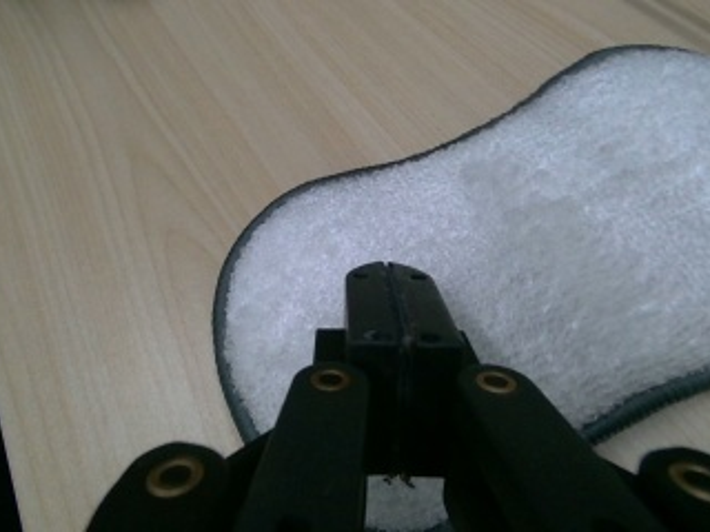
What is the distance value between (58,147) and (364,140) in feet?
0.398

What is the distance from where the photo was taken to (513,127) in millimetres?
158

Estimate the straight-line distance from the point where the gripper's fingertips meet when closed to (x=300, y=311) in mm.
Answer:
34

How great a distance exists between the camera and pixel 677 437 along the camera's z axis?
114 millimetres

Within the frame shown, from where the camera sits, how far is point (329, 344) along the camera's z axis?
88mm

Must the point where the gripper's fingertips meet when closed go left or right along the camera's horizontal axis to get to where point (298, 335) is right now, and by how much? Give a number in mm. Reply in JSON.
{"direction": "left", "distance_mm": 21}

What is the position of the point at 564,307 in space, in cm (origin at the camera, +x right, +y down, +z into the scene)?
(5.6, 1.1, 13.0)

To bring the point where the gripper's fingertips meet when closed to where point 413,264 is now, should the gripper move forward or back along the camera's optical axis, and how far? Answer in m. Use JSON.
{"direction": "forward", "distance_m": 0.029}

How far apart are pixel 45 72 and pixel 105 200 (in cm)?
8.7

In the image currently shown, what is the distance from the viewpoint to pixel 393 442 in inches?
3.04

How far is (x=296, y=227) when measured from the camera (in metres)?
0.152

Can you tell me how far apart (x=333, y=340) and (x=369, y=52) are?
0.132m

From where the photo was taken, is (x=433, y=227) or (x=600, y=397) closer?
(x=600, y=397)

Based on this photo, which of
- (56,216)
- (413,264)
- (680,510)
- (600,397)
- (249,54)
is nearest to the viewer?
(680,510)

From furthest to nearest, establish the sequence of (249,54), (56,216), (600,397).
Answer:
1. (249,54)
2. (56,216)
3. (600,397)

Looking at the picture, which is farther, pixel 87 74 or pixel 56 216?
pixel 87 74

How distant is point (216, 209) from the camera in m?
0.160

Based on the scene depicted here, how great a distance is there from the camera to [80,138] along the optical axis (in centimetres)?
18.4

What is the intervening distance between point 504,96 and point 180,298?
125 mm

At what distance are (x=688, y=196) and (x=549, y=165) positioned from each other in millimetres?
38

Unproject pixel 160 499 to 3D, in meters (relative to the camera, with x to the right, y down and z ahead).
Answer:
(-0.021, 0.025, 0.051)

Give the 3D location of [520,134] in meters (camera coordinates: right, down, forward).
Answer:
(0.053, -0.042, 0.156)

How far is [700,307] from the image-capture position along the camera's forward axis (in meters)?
0.125

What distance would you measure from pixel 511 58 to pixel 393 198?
0.070 m

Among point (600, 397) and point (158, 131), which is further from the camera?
point (158, 131)

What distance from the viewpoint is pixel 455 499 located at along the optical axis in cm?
7.2

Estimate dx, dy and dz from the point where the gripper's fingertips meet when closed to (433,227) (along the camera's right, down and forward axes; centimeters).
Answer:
(1.9, -1.8, 3.3)
